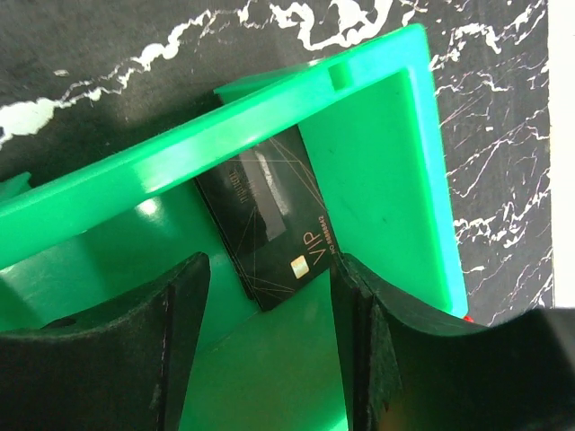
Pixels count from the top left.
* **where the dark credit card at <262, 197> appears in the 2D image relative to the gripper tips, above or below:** above
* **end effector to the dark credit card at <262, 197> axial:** 3.3 cm
